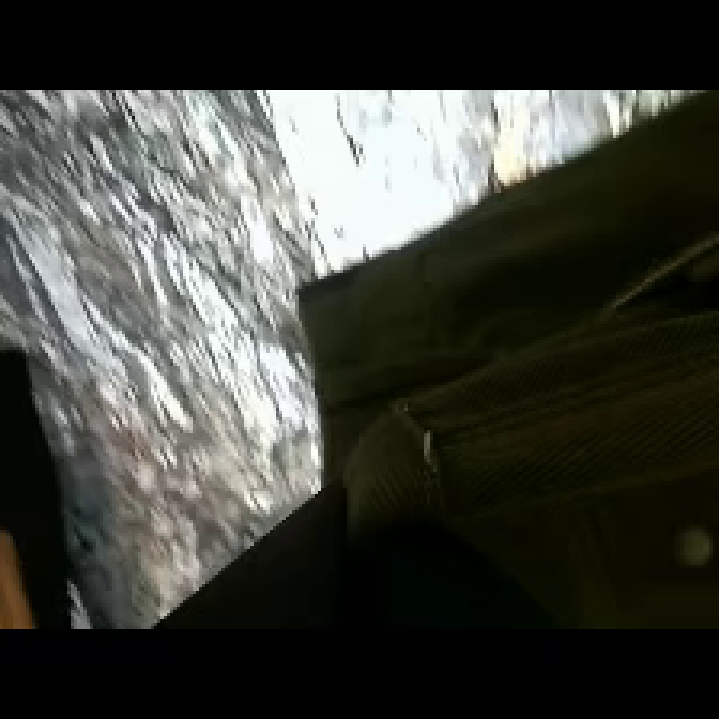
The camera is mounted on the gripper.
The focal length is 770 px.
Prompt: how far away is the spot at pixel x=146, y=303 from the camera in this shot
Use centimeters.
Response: 32.8 cm

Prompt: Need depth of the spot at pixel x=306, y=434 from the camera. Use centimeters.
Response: 31.1 cm

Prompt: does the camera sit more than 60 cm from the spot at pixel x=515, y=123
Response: No

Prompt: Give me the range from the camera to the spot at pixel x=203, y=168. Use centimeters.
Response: 31.7 cm

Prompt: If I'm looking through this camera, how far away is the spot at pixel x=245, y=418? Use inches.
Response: 12.6 in

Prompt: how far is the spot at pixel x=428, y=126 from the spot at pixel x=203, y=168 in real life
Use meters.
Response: 0.093 m

